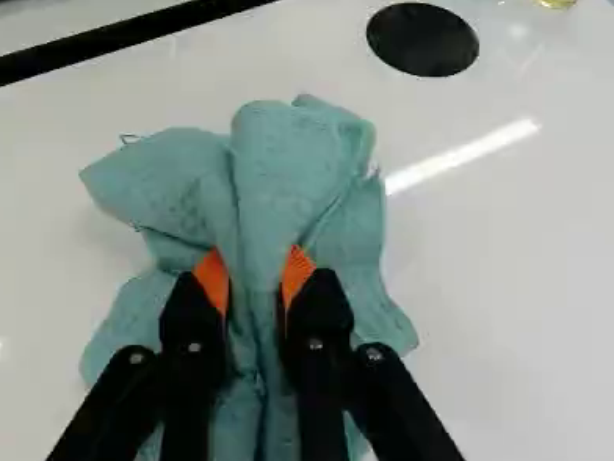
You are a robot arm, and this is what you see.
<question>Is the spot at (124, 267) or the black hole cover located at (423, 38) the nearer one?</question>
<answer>the spot at (124, 267)</answer>
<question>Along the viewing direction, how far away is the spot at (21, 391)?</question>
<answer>176 millimetres</answer>
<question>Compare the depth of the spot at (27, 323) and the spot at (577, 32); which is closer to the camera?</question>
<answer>the spot at (27, 323)</answer>
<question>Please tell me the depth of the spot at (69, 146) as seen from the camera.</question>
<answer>234 millimetres</answer>
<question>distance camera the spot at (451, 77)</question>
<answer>298 millimetres</answer>
